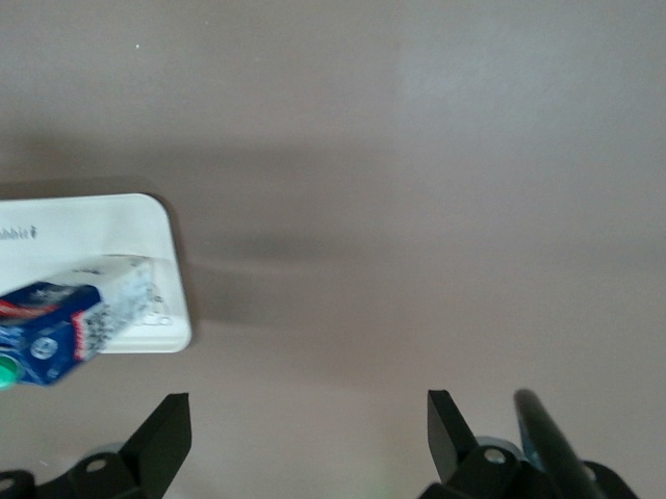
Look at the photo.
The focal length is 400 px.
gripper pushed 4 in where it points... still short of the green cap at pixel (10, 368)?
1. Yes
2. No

1

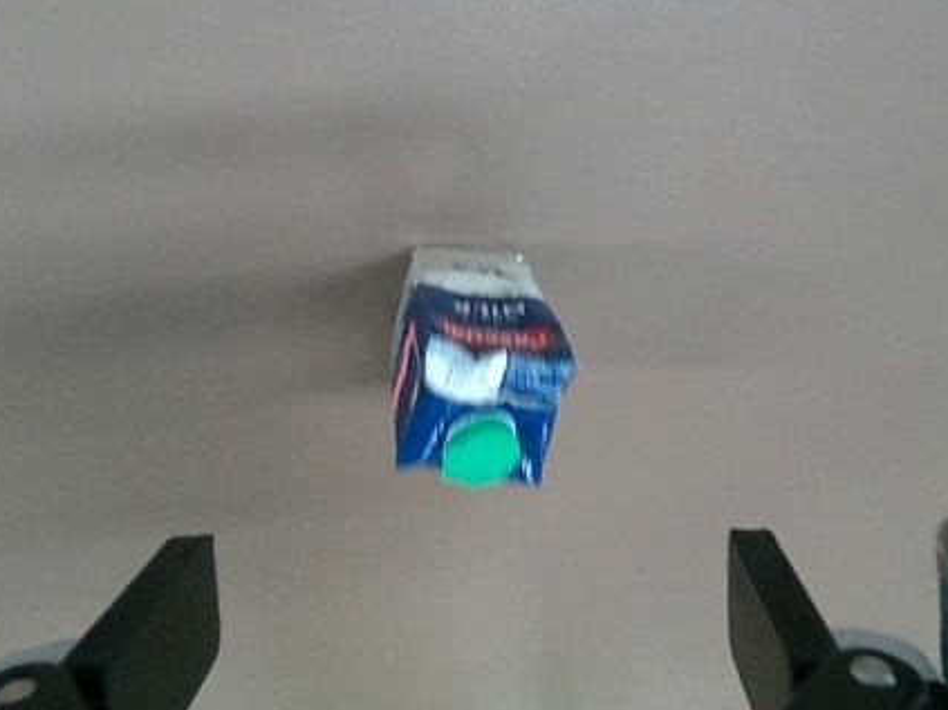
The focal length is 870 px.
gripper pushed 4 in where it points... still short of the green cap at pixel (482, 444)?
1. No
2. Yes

2

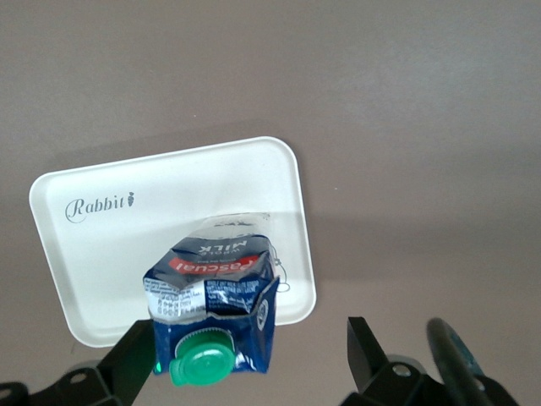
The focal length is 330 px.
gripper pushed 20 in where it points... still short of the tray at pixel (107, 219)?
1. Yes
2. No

2

